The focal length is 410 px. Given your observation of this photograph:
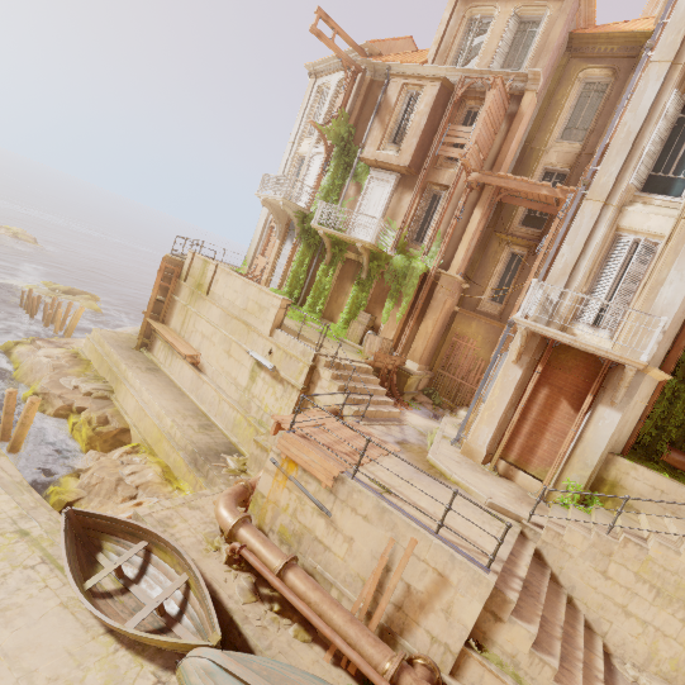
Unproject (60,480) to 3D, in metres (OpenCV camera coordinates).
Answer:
(-9.83, 4.85, 14.44)

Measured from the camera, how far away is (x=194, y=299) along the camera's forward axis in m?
19.4

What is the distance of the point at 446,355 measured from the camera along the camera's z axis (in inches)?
738

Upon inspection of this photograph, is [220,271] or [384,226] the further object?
[384,226]

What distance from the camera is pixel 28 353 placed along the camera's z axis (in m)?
21.4

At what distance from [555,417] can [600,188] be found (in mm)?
6672

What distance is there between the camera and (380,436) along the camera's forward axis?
11.9 meters

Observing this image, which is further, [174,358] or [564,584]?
[174,358]

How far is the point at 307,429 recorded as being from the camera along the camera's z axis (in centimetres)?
1006

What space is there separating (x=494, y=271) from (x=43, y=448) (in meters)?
20.5

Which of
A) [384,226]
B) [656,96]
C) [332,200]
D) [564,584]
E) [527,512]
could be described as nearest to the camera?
[564,584]

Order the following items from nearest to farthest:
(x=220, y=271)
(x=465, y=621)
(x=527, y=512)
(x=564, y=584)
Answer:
1. (x=465, y=621)
2. (x=564, y=584)
3. (x=527, y=512)
4. (x=220, y=271)

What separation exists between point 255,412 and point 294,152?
1716cm

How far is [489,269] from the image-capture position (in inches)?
727

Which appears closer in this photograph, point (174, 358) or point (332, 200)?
point (174, 358)

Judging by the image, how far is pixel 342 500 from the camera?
27.6 feet

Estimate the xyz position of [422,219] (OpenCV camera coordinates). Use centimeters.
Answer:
(379, -573, 1914)

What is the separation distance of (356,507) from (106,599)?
18.8 feet

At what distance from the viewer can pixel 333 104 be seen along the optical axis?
22.9 meters

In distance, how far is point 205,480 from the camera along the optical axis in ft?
42.9

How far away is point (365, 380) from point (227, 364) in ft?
19.7

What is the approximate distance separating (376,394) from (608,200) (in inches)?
364

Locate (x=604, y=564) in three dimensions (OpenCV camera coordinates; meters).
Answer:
(5.69, 4.81, 8.32)
